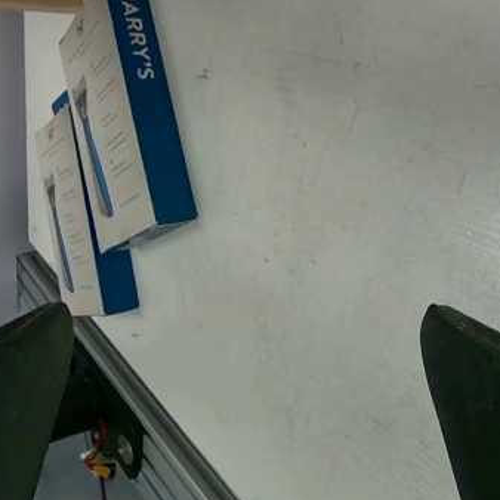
Relative to the hand, does the box seen at (120, 96) fall on the left or right?
Options: left | right
Answer:
left
How far ahead along the tool axis is the box seen at (120, 96) from the TCP?
Options: 64 mm | 263 mm | 130 mm
Answer:
263 mm
